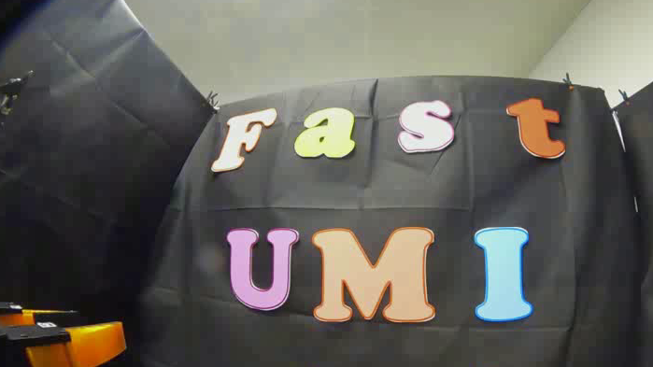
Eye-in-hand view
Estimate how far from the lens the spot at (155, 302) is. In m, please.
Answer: Close to 1.021 m.
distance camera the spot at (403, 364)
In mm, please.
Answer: Its depth is about 657 mm.
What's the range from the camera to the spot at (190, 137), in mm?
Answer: It's about 1301 mm away.
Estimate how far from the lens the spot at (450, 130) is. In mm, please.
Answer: The camera is 977 mm from the spot at (450, 130).
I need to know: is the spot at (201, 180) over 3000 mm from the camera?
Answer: Nope.
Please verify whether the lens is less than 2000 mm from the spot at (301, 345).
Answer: Yep.
